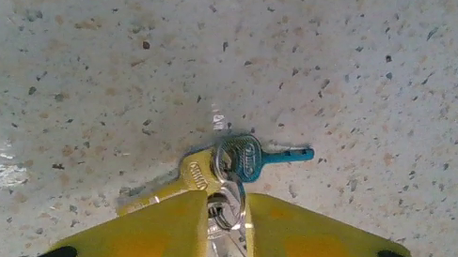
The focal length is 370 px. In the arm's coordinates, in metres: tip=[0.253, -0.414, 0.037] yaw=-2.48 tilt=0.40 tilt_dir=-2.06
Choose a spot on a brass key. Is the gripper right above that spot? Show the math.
Brass key: at (193, 172)
Spot straight below the gripper: (203, 172)
Error right in the image ≈ -0.002 m
Error up in the image ≈ 0.000 m
Image right, in the arm's axes = (cos(yaw), sin(yaw)) = (cos(-2.48), sin(-2.48)) = (-0.789, -0.614)
Image up, in the arm's axes = (-sin(yaw), cos(yaw)) = (0.614, -0.789)
Move = error right * image right + error up * image up = -0.002 * (-0.789, -0.614) + 0.000 * (0.614, -0.789) = (0.002, 0.001) m
Target = tip + move = (0.253, -0.414) + (0.002, 0.001) = (0.255, -0.413) m
Length of the move = sqrt(0.002^2 + 0.001^2) = 0.002 m
Lined up (within 0.02 m)? 0.002 < 0.02, so yes
